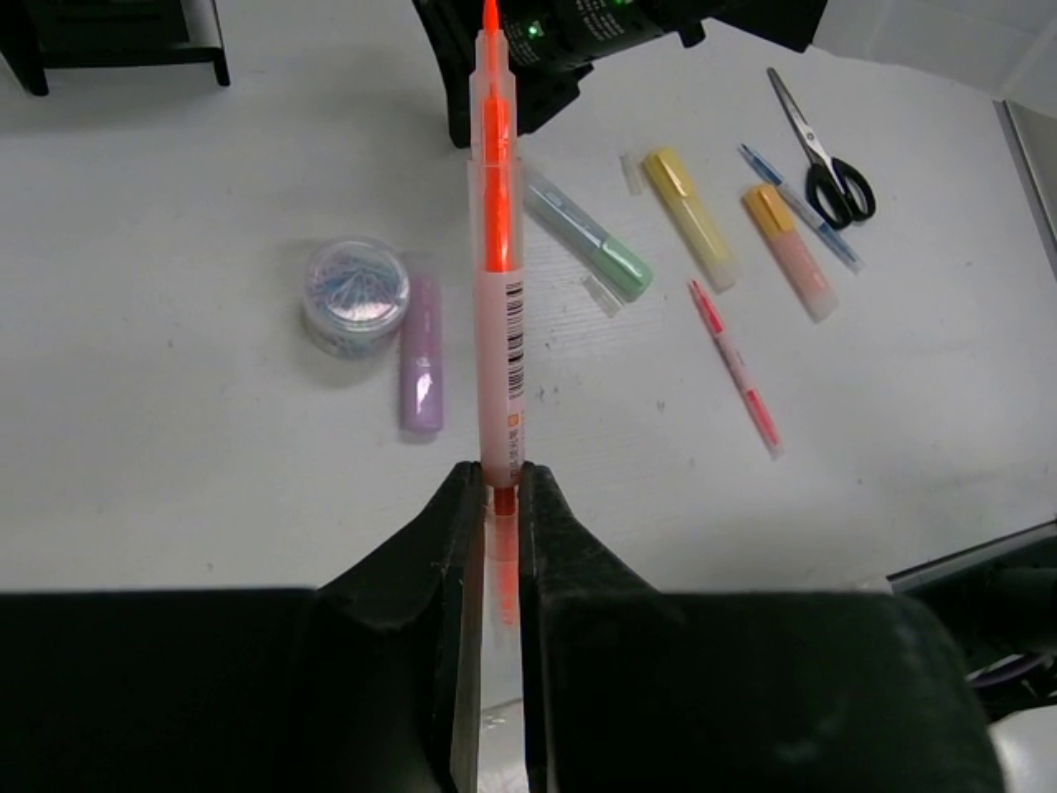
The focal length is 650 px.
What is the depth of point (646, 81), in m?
0.515
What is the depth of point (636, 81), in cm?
51.2
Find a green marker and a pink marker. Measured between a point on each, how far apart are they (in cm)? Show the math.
Green marker: at (552, 207), depth ≈ 45.4 cm
Pink marker: at (762, 417), depth ≈ 48.0 cm
Difference across the image ≈ 21.6 cm
Depth difference = 48.0 − 45.4 = 2.6 cm
Straight-line distance = √(difference across the image² + depth difference²) = √(21.6² + 2.6²) = 21.8 cm
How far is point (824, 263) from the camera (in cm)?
53.4
